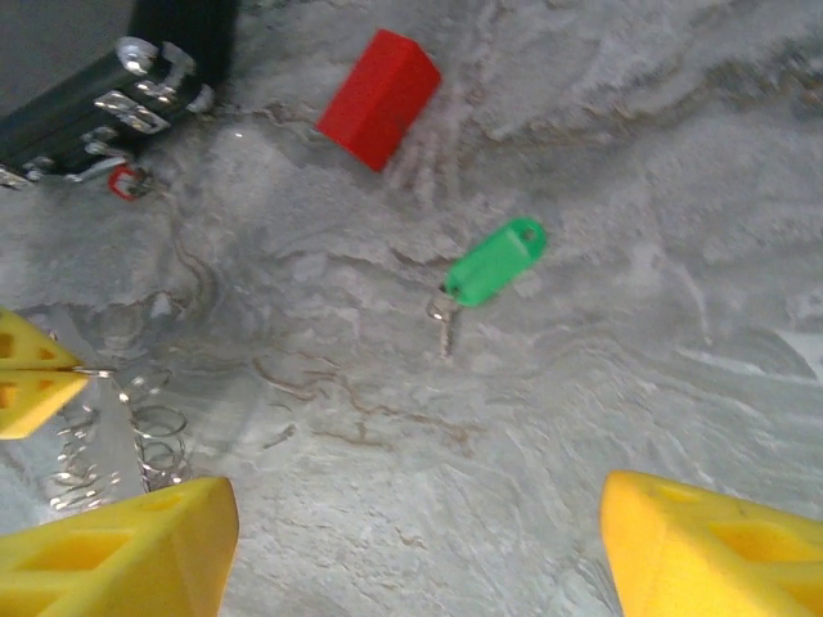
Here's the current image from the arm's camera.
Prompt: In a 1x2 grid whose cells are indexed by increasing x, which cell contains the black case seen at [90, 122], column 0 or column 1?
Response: column 0

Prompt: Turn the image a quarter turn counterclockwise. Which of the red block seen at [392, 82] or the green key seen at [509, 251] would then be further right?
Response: the green key

